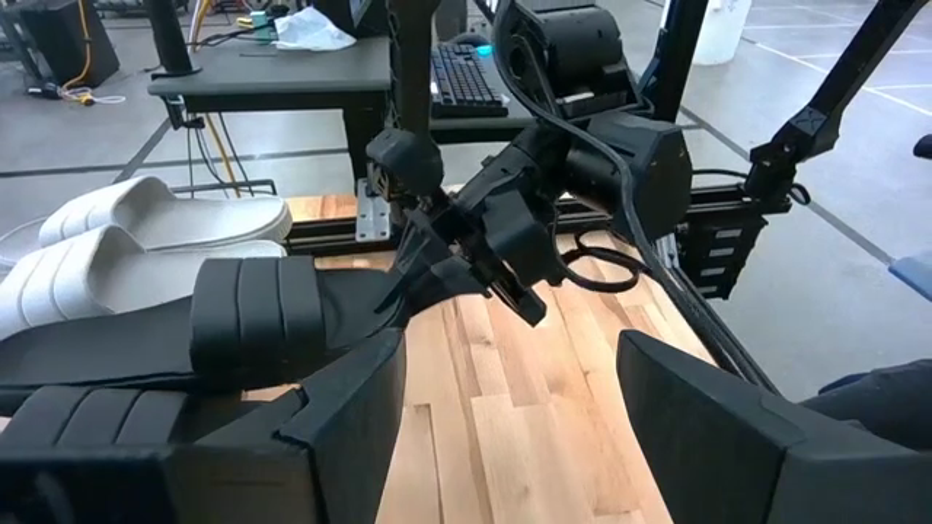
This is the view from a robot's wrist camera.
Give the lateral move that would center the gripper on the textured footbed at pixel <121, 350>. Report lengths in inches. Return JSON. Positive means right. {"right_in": -9.7}
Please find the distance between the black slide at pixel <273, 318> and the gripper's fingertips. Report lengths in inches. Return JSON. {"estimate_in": 9.5}
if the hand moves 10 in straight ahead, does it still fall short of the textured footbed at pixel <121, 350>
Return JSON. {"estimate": false}
